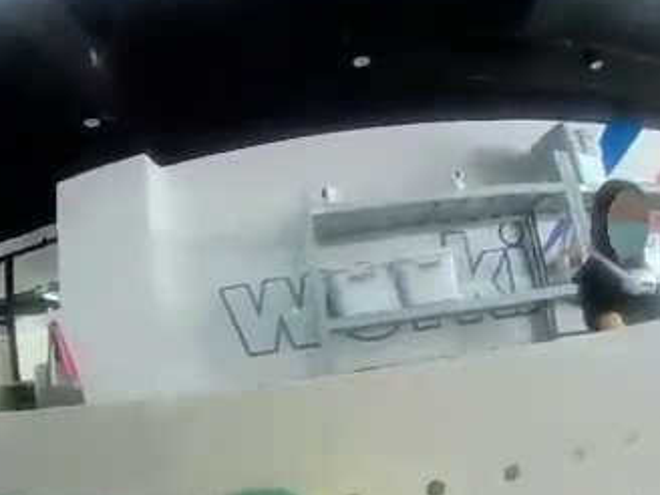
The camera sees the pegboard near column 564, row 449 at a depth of 0.11 m.
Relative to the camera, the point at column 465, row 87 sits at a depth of 2.70 m.
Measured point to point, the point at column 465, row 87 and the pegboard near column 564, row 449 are 2.98 m apart.
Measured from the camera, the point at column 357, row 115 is 2.89 m away.
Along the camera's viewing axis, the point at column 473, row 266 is 2.63 m out.
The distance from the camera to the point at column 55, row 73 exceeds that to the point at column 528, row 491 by 1.77 m.
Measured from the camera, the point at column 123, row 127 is 2.49 m away.
